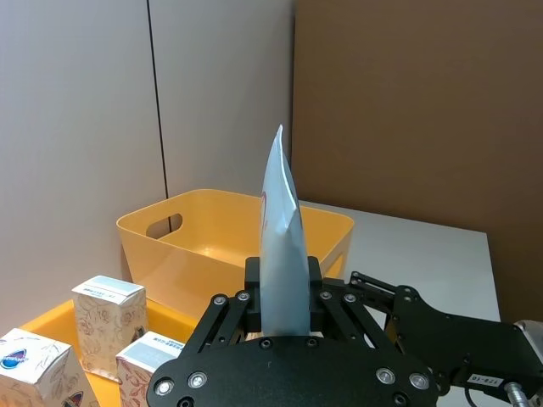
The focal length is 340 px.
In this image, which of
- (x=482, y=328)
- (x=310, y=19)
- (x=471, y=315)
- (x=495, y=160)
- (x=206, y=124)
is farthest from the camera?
(x=310, y=19)

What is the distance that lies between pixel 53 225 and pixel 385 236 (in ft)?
1.993

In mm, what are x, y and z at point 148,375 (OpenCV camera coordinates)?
(-88, 122, 238)

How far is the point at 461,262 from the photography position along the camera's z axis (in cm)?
63.0

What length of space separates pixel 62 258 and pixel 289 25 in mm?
708

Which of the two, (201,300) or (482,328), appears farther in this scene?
(201,300)

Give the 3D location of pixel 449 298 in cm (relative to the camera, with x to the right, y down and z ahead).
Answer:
(27.9, 14.6, 51.8)

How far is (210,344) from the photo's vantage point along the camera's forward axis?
5.72 inches

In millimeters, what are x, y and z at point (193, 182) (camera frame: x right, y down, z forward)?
(-140, -41, 609)

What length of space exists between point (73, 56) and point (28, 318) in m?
0.311

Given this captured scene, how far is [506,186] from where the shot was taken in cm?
70.9

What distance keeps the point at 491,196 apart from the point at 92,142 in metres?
0.778

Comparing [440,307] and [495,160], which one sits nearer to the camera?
[440,307]

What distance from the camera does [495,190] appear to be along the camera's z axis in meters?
0.722

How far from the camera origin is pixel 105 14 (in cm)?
40.7

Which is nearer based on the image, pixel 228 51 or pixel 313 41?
pixel 228 51

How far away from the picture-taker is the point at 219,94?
62.7cm

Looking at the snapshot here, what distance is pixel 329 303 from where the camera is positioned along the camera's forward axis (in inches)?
6.07

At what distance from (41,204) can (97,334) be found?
16.4 centimetres

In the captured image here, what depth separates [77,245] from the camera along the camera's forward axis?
0.428 m

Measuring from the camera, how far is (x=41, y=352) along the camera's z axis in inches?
9.78

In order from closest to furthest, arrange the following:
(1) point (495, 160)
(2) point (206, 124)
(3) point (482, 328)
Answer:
1. (3) point (482, 328)
2. (2) point (206, 124)
3. (1) point (495, 160)

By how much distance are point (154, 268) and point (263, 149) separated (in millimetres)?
452
